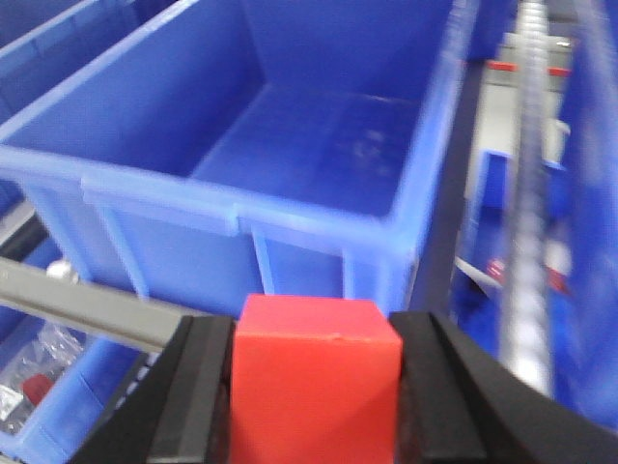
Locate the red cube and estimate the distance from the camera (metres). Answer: <319, 362>, 0.093 m
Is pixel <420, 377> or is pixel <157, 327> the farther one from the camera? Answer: Pixel <157, 327>.
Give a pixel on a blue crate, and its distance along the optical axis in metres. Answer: <291, 145>, 0.666 m
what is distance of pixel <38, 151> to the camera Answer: Approx. 0.441 m.
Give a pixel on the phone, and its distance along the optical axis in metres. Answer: I can't see the phone here.
